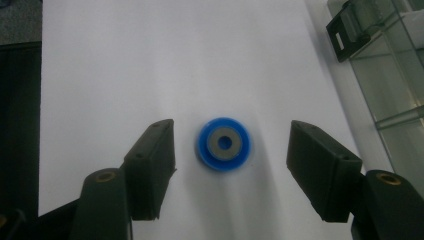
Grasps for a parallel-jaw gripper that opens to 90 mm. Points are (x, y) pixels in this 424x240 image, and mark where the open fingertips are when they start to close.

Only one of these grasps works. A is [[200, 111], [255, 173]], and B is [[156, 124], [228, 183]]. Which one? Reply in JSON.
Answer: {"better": "A", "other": "slips"}

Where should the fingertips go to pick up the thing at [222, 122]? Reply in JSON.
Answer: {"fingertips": [[187, 117], [261, 172]]}

